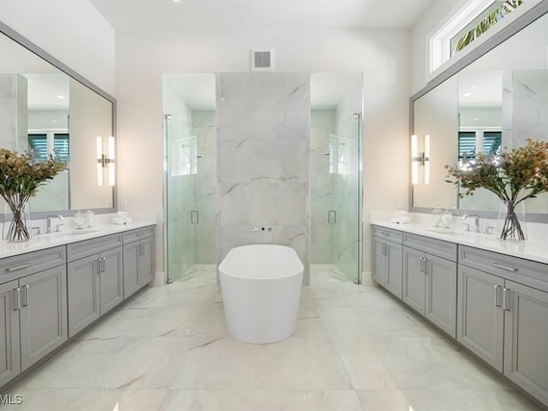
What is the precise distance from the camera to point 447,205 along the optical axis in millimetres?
3195

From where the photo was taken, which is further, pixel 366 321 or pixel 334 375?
pixel 366 321

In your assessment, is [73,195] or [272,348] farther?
[73,195]

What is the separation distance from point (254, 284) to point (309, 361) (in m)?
0.68

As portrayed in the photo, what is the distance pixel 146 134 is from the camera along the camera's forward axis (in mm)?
3799

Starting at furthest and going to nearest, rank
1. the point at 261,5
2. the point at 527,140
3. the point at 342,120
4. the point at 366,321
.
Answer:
1. the point at 342,120
2. the point at 261,5
3. the point at 366,321
4. the point at 527,140

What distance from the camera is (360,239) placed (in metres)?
3.92

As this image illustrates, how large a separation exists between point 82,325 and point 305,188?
2817 mm

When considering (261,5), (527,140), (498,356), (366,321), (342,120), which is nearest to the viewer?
(498,356)

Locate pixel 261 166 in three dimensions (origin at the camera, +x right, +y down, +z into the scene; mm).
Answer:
(-175, -520, 3756)

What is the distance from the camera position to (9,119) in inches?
83.5

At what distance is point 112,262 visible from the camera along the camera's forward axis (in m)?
2.76

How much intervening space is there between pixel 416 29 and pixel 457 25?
70cm

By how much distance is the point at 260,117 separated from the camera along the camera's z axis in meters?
3.74

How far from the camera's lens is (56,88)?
8.79 feet

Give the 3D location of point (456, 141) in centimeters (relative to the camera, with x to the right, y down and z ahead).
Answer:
(191, -67, 301)

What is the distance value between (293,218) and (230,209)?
2.81ft

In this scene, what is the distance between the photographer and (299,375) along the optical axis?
1.88 metres

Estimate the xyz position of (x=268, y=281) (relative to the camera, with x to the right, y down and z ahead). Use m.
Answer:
(-0.05, 0.60, 2.21)

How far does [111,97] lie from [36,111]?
1366 millimetres

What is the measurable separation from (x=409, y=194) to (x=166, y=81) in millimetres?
3727

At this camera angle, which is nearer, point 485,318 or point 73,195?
point 485,318

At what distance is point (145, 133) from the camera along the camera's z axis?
3.80 meters
